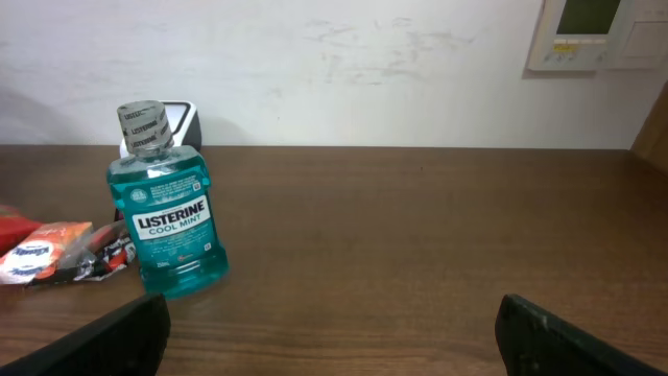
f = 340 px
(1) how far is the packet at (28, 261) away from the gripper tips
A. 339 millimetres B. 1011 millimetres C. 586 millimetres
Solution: A
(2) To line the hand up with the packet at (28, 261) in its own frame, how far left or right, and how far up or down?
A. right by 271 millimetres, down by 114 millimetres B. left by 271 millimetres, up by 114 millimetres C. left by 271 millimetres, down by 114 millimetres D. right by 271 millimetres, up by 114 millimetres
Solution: C
